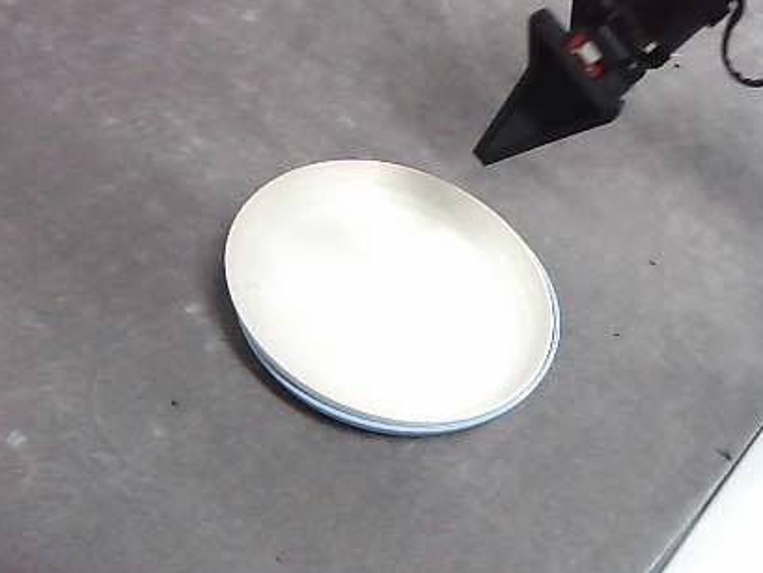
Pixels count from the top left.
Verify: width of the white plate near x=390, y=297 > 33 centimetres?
no
